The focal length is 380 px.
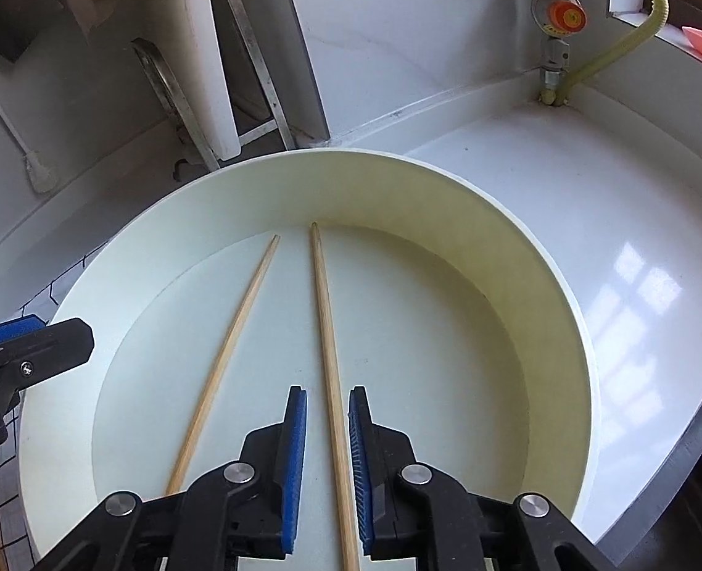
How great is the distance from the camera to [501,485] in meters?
0.150

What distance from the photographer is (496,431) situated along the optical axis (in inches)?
6.59

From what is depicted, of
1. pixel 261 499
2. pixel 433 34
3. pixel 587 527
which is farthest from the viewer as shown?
pixel 433 34

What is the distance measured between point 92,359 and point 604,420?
0.331 meters

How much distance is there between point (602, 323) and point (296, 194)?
22.6 cm

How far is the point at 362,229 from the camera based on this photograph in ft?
0.837

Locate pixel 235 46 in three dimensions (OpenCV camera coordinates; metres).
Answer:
(-0.089, -0.196, 0.254)

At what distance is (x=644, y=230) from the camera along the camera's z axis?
25.4 cm

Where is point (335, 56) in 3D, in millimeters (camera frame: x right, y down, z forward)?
(-9, -179, 258)

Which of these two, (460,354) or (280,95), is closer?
(460,354)

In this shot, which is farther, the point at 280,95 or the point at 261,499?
the point at 280,95

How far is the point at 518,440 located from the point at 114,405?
0.242 m

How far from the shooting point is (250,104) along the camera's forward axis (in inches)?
12.19

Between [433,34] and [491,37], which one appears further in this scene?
[491,37]

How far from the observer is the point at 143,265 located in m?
0.238

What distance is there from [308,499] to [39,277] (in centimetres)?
43.8

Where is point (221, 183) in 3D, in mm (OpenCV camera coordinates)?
(-86, -70, 239)

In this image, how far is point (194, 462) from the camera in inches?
6.98

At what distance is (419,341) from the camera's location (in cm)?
20.3

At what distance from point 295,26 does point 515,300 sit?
235 millimetres

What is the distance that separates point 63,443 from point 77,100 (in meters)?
0.416

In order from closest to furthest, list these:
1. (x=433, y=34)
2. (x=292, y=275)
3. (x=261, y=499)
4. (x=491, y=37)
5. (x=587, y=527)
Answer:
(x=261, y=499) → (x=587, y=527) → (x=292, y=275) → (x=433, y=34) → (x=491, y=37)

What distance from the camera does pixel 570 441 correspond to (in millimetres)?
120
